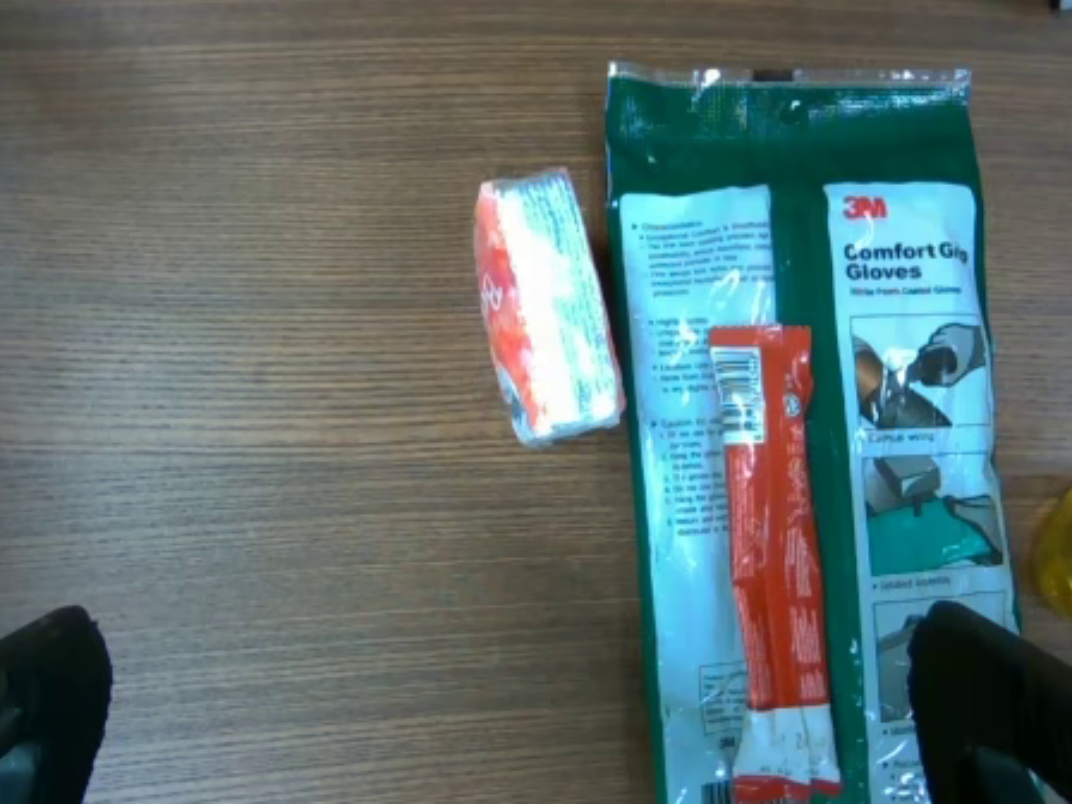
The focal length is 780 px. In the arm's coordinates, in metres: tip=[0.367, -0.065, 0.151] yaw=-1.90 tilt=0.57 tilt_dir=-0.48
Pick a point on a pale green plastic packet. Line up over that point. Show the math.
Pale green plastic packet: at (795, 216)
Spot straight below the gripper: (461, 530)
Error right in the image ≈ 0.111 m
Error up in the image ≈ 0.106 m
Image right, in the arm's axes = (cos(yaw), sin(yaw)) = (cos(-1.90), sin(-1.90)) = (-0.323, -0.946)
Image up, in the arm's axes = (-sin(yaw), cos(yaw)) = (0.946, -0.323)
Move = error right × image right + error up × image up = 0.111 × (-0.323, -0.946) + 0.106 × (0.946, -0.323) = (0.064, -0.139) m
Goal = tip + move = (0.367, -0.065) + (0.064, -0.139) = (0.431, -0.204) m
Distance to move = √(0.064² + (-0.139)²) = 0.153 m
Lined up to begin with (within 0.02 m)? 0.153 ≥ 0.02, so no
